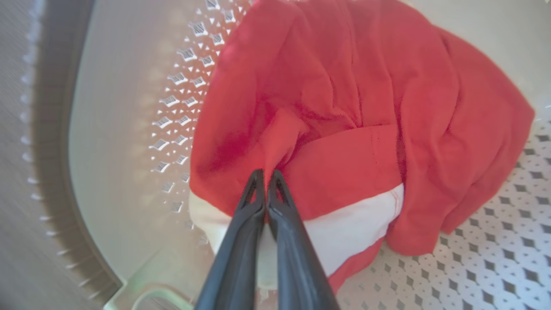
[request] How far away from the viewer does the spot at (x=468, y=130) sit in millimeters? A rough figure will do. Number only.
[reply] 123
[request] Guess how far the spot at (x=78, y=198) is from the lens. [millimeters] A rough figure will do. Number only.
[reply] 82
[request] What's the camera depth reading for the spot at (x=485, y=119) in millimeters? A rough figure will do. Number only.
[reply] 121
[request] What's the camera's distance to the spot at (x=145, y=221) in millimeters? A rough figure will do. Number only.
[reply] 110
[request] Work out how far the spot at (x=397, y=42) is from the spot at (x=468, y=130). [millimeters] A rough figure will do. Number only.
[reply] 68
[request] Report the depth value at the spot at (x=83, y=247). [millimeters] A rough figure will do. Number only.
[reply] 87
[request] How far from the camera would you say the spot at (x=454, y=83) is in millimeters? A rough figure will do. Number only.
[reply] 117
